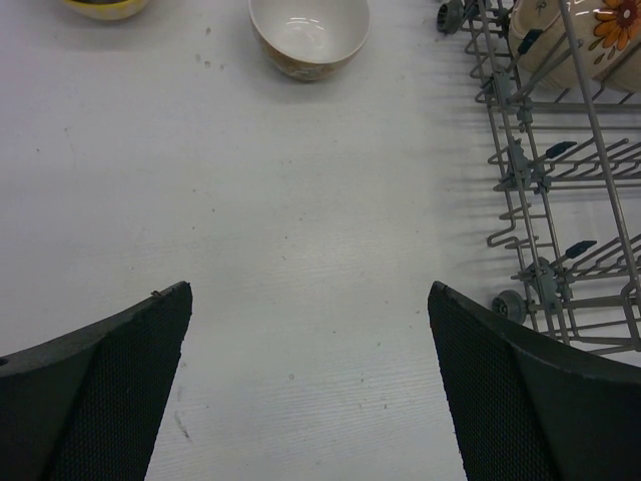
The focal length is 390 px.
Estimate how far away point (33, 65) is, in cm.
35.2
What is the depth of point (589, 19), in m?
0.329
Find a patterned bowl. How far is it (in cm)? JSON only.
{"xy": [606, 24], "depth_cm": 32.9}
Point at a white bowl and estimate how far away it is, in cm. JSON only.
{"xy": [310, 37], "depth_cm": 41.5}
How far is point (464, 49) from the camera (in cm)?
45.2
